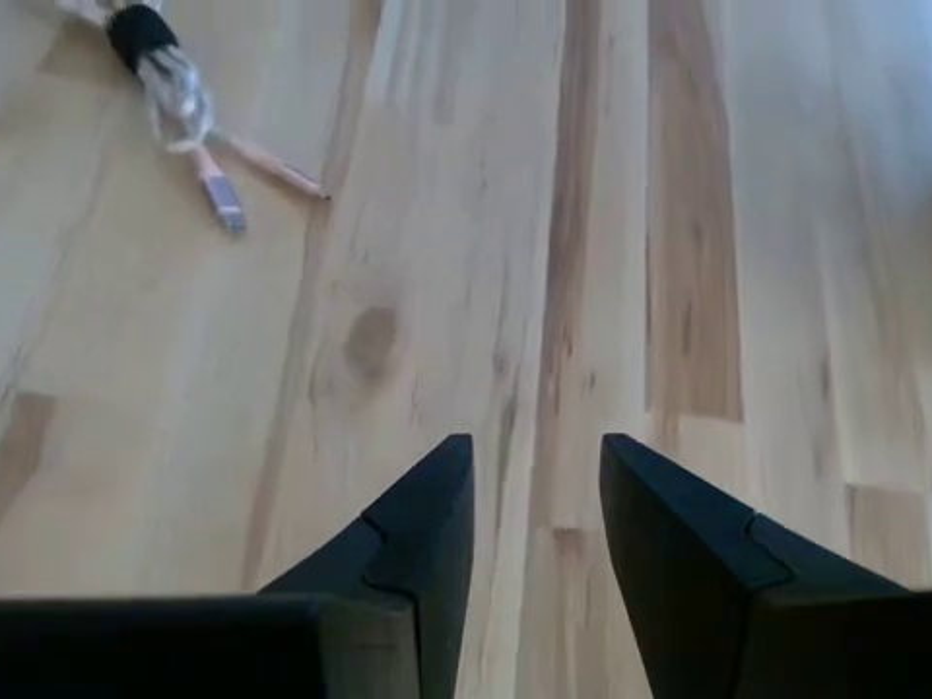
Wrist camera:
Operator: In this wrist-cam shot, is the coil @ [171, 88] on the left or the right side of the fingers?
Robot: left
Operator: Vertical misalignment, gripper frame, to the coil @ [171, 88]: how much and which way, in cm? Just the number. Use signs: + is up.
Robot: +6.5
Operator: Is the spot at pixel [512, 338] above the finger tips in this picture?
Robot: yes
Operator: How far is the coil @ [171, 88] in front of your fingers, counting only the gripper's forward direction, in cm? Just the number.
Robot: 16.3
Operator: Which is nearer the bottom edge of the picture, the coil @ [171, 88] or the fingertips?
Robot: the fingertips
